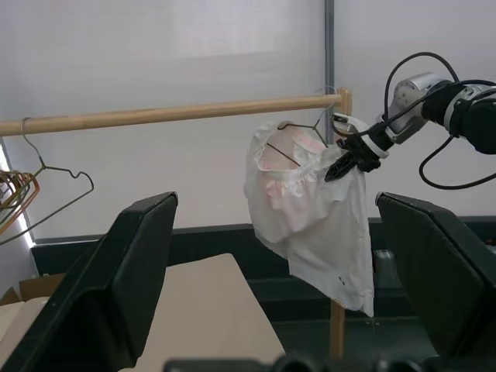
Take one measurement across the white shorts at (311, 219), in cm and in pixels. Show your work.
Actual span ≈ 25.2 cm
Opposite edges: (252, 225), (368, 215)
Span in pixels = √((368 − 252)² + (225 − 215)²) = 116 px
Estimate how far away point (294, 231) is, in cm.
62.6
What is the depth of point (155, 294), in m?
0.085
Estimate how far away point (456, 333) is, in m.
0.070
